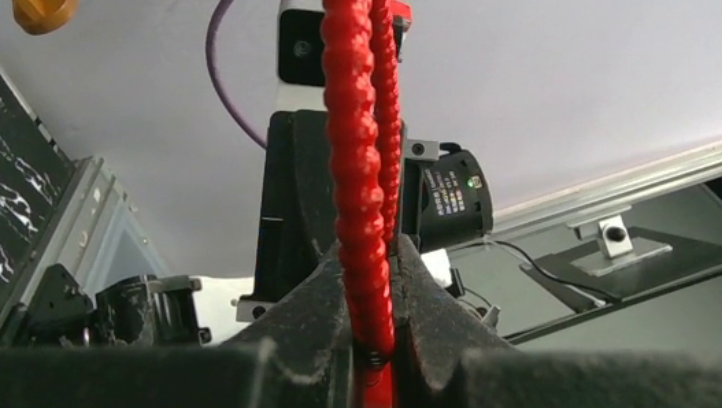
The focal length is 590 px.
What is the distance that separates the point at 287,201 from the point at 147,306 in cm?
29.7

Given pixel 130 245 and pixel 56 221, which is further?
pixel 130 245

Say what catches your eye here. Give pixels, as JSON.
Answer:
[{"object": "ribbed cable", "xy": [358, 93]}]

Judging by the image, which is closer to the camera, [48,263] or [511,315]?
[48,263]

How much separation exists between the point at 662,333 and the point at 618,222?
2347mm

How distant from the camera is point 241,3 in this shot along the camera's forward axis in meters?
0.65

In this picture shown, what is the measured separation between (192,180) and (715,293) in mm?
3008

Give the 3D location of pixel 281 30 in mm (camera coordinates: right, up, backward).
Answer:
(-36, 79, -269)

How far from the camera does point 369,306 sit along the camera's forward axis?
87 millimetres

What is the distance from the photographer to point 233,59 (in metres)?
0.69

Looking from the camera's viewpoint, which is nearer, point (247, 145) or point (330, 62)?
point (330, 62)

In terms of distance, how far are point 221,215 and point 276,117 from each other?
1.977 ft

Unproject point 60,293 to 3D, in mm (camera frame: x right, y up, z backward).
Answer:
(-293, -87, -596)

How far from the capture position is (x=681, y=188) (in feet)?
2.84

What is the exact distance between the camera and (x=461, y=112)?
774mm

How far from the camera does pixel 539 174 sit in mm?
863

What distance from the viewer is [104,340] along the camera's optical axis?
19.94 inches

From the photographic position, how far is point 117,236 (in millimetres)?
754
